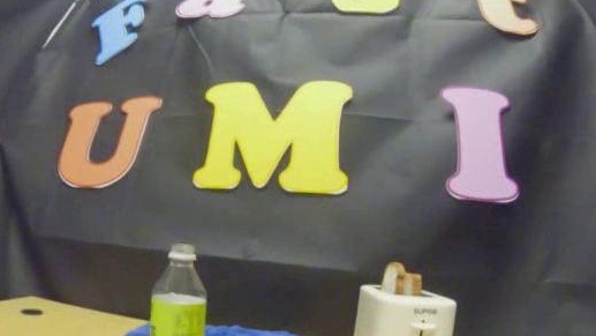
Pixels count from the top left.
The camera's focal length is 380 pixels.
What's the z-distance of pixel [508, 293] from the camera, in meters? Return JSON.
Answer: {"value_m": 0.652}
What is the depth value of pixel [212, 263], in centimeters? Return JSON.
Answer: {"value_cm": 79.1}
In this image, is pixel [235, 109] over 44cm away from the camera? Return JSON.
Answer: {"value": true}
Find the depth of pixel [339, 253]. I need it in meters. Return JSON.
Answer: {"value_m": 0.753}
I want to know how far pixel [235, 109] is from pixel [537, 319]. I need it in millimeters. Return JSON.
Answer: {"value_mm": 904}
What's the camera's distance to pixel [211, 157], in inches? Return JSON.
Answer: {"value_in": 35.2}
